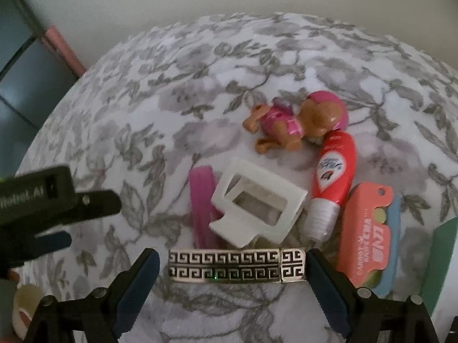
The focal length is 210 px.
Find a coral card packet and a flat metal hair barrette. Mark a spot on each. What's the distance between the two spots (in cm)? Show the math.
Coral card packet: pixel (367, 235), depth: about 9.5 cm
Flat metal hair barrette: pixel (237, 265), depth: about 10.3 cm
Gap in the image plane: about 7.4 cm
Depth gap = 10.3 - 9.5 = 0.8 cm
Straight-line distance = sqrt(gap in the image plane^2 + depth gap^2) = sqrt(7.4^2 + 0.8^2) = 7.4 cm
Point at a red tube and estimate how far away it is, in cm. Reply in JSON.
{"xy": [333, 175], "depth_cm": 11.5}
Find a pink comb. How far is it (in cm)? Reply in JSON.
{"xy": [201, 205], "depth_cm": 14.2}
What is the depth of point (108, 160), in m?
0.210
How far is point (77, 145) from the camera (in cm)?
25.7
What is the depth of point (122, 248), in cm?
15.8
